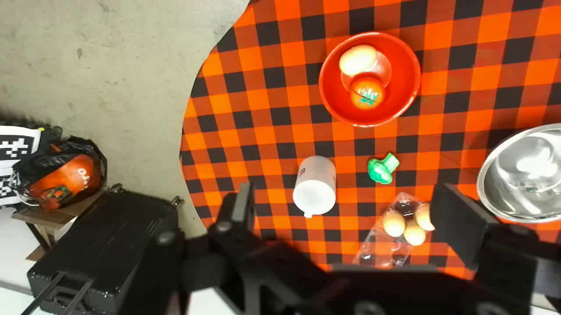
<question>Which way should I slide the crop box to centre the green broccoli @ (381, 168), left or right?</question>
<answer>Right.</answer>
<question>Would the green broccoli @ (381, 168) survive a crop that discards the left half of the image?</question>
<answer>Yes.</answer>
